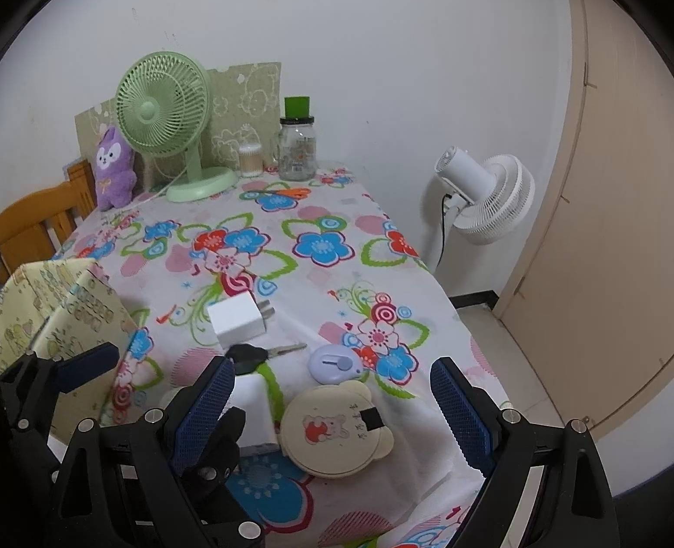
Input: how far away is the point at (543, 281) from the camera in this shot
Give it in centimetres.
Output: The camera is 91.6 centimetres from the point at (543, 281).
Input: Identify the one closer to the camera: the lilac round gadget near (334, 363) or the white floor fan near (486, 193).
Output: That would be the lilac round gadget.
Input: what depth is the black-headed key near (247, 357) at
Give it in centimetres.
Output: I'd estimate 21.4 centimetres.
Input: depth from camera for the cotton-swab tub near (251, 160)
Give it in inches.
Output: About 21.9 inches.
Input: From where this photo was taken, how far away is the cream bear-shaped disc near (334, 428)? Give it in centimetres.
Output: Its depth is about 16.7 centimetres.
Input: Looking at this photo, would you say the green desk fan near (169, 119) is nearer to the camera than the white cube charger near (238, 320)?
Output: No
